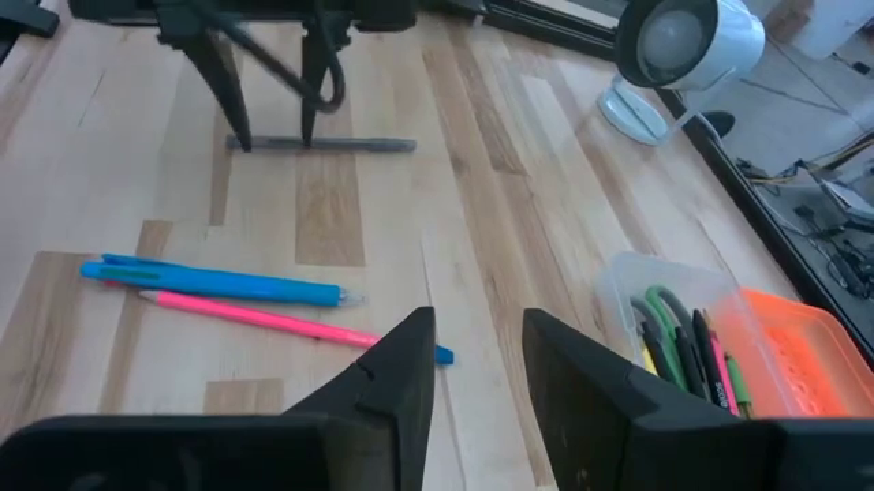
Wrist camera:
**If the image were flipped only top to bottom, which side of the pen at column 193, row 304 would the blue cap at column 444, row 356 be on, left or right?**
right

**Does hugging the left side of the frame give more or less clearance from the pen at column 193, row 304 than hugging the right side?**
less

